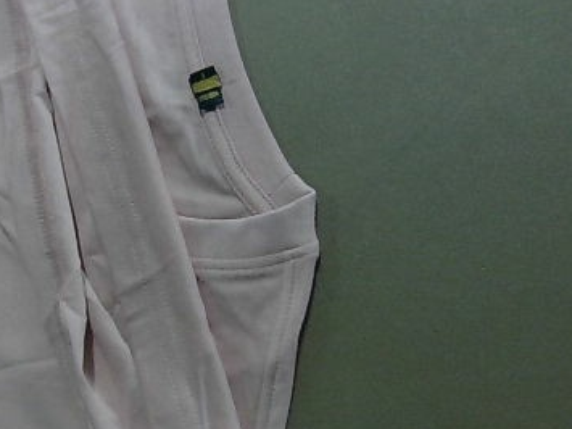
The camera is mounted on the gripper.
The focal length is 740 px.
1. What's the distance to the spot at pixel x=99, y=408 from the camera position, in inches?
11.7 in
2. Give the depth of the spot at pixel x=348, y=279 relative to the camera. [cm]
28.4 cm
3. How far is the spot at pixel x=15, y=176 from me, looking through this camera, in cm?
32.2 cm
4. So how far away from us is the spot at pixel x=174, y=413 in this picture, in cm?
29.0 cm
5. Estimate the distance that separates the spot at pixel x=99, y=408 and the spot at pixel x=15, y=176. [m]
0.109 m
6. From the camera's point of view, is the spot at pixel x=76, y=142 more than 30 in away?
no
